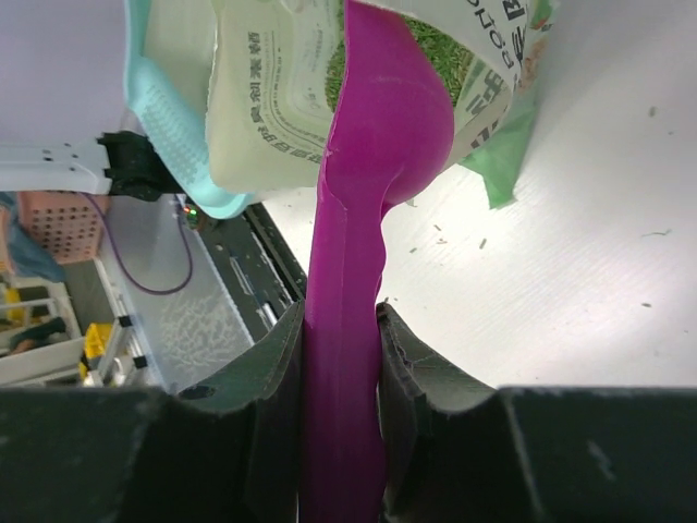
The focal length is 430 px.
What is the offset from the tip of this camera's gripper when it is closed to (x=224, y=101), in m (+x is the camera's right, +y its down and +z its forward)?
(-0.059, -0.096, 0.059)

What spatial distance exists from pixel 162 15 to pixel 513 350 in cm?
59.5

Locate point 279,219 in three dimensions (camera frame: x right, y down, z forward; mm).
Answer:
(-92, -58, 567)

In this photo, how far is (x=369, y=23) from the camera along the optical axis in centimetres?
14.5

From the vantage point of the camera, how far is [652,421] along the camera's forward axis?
3.3cm

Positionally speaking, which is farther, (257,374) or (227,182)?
(227,182)

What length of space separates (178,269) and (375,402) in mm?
737

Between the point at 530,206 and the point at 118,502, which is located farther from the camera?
the point at 530,206

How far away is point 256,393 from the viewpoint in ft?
0.242

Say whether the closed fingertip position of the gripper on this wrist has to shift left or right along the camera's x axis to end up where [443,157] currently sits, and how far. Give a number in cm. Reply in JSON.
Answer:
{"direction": "right", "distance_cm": 3.6}

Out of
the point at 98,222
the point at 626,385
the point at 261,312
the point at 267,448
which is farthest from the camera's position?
the point at 98,222

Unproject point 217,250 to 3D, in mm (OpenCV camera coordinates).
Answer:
(-208, -20, 674)

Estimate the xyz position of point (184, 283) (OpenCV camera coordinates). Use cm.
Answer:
(-29.5, 3.8, 76.4)

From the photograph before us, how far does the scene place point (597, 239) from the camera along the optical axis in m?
0.313

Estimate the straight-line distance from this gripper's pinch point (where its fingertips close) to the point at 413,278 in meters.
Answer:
0.289

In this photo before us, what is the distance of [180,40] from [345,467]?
2.132 feet

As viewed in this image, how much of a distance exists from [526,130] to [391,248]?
171mm

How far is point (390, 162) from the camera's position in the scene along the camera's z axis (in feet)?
0.459

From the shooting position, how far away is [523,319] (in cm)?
35.8

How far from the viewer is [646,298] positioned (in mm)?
296

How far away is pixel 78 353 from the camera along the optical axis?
364.1 cm

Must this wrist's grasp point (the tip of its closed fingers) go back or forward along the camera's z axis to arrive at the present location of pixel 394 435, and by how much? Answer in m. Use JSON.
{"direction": "back", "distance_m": 0.063}

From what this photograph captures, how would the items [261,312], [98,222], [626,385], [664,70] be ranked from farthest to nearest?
[98,222] > [261,312] > [626,385] > [664,70]

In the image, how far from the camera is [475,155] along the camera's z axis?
14.01 inches

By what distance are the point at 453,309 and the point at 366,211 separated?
29.1cm

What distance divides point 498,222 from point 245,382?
0.325 m

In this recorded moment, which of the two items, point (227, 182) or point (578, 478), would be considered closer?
point (578, 478)
